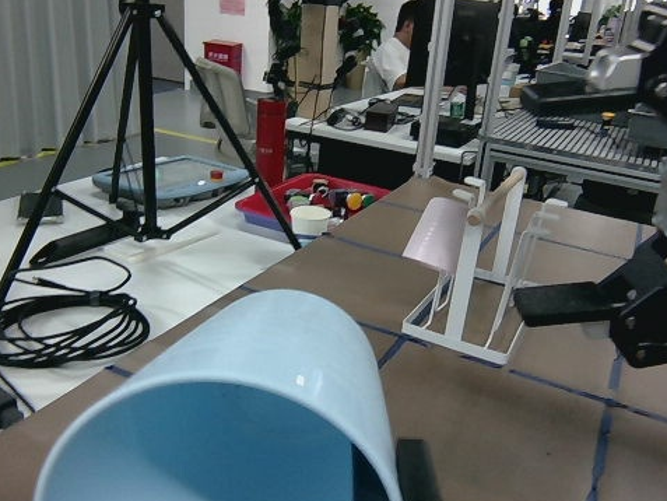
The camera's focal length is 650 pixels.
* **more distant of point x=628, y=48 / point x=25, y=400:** point x=25, y=400
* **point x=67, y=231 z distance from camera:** 112 centimetres
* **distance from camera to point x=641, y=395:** 68 centimetres
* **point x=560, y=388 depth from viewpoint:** 68 centimetres
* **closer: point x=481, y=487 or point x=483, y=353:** point x=481, y=487
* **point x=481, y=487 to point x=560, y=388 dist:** 19 centimetres
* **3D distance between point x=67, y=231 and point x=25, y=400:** 47 centimetres
